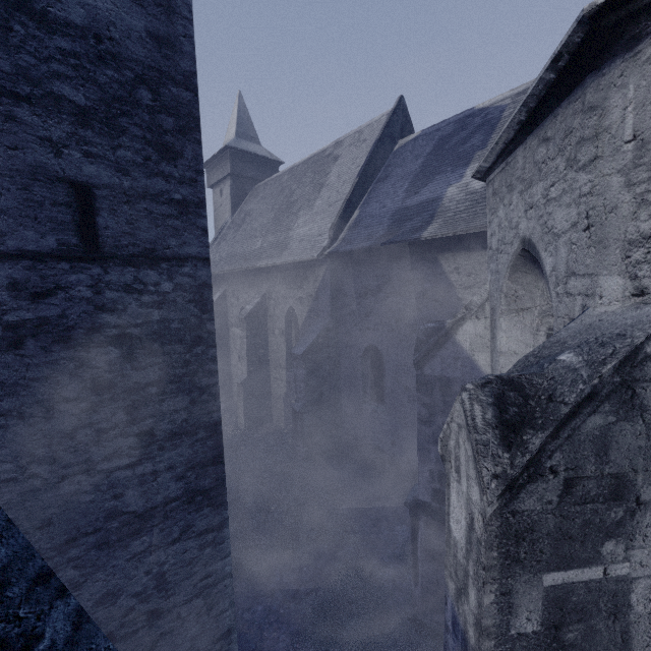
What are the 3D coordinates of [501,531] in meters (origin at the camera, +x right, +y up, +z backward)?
(1.04, -1.21, -1.91)

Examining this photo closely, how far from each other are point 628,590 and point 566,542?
1.91 ft

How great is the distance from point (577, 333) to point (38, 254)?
4.97 m

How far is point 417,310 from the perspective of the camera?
904cm

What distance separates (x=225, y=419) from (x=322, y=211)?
10149mm

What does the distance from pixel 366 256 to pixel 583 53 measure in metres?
8.06

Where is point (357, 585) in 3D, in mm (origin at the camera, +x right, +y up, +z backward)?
(619, -5025, -6293)

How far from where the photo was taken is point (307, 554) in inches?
279

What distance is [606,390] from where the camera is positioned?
185 cm

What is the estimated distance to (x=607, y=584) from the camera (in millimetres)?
2023

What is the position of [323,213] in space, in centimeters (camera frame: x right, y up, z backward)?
(-6, 438, -1267)

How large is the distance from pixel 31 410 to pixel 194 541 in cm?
286

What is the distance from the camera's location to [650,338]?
183 centimetres

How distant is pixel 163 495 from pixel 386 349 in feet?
23.3

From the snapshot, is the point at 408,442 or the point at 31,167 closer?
the point at 31,167

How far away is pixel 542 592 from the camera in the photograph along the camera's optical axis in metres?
1.99

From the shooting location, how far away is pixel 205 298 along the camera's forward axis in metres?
4.60

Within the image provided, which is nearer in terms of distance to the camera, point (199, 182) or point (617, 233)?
point (617, 233)

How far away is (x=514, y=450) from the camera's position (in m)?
1.90

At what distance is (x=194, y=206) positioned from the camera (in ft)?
14.5

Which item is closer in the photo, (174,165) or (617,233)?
(617,233)

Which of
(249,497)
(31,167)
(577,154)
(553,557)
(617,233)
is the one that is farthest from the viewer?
(249,497)

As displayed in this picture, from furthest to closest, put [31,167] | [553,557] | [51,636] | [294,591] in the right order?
[294,591], [31,167], [553,557], [51,636]
